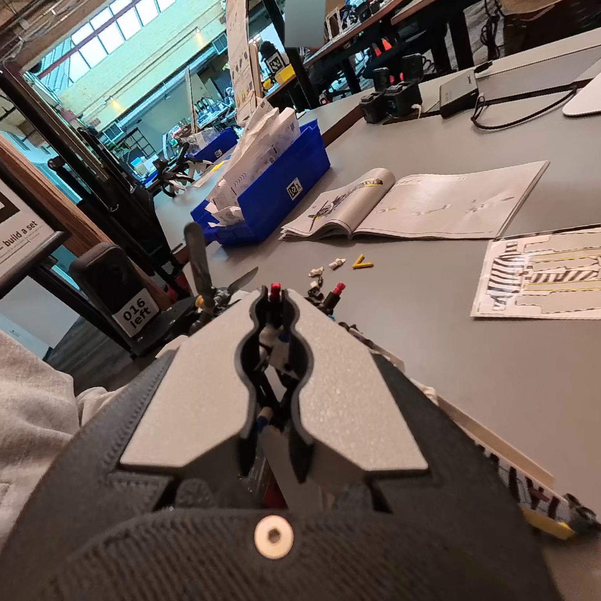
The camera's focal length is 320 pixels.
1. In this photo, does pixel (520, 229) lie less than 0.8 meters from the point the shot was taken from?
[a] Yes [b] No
a
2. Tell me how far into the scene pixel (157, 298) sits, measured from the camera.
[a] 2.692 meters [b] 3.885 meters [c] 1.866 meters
c
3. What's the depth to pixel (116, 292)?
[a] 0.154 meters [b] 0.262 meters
b
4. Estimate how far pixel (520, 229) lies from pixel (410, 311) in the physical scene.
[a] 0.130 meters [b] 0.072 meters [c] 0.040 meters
a
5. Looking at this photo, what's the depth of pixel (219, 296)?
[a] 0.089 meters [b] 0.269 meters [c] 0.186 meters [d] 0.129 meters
c
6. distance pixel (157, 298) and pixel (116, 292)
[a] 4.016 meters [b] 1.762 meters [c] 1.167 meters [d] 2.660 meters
b
